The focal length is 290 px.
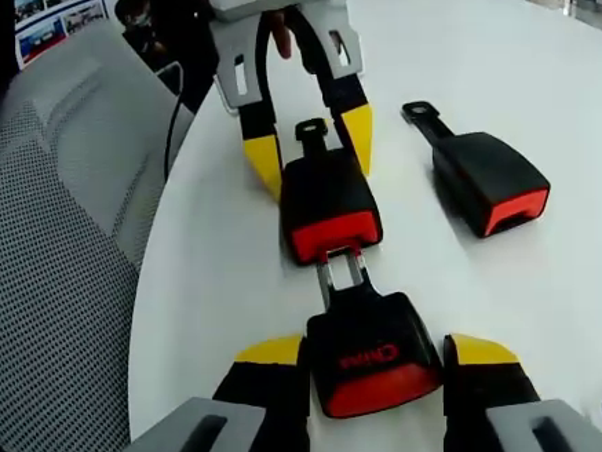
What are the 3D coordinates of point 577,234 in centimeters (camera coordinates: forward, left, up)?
(11.7, -16.5, -0.8)

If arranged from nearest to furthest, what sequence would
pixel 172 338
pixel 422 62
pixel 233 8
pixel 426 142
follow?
pixel 233 8, pixel 172 338, pixel 426 142, pixel 422 62

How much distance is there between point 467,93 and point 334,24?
0.579ft

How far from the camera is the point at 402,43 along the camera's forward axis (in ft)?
1.253

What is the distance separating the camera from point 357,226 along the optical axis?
0.474 ft

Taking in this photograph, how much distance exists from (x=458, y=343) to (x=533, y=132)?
0.209m

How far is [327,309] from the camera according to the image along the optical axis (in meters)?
0.139

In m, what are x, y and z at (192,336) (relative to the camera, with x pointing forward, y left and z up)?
(0.153, 0.066, -0.064)

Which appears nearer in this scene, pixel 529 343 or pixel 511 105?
pixel 529 343

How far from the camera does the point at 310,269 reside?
161mm

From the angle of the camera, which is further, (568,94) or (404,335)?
(568,94)

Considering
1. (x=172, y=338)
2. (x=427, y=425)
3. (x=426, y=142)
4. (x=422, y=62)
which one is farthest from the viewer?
(x=422, y=62)

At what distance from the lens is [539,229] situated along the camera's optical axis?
0.130m

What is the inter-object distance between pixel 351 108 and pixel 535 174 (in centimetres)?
12.1

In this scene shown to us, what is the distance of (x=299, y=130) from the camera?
0.806ft

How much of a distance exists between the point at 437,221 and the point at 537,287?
0.234 ft

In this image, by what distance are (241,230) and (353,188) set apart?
0.279 feet

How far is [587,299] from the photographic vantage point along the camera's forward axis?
9.4cm

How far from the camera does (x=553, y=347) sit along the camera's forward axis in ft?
0.295

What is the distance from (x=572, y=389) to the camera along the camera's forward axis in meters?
0.073

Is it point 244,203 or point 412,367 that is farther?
point 244,203

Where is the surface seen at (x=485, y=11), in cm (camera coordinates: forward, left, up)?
(53.1, -48.4, 61.5)

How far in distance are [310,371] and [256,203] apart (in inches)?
5.09
